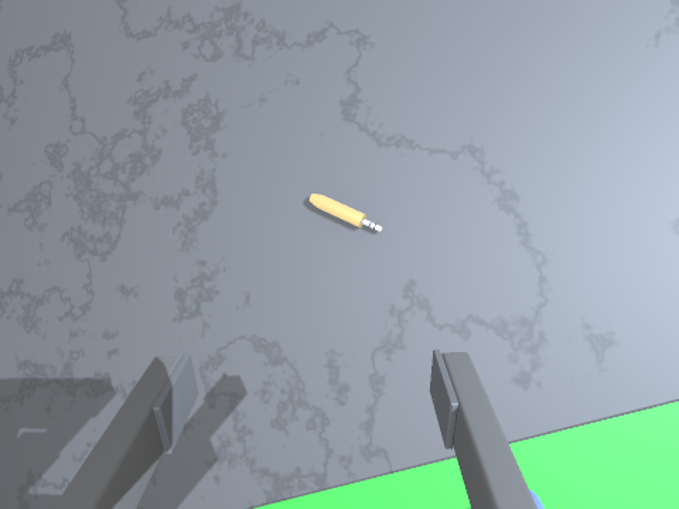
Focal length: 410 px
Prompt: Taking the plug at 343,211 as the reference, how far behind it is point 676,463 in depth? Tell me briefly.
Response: It's 520 mm deeper.

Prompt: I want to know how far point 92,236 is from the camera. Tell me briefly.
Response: The depth is 334 mm.

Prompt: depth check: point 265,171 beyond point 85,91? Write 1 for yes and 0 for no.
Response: 0

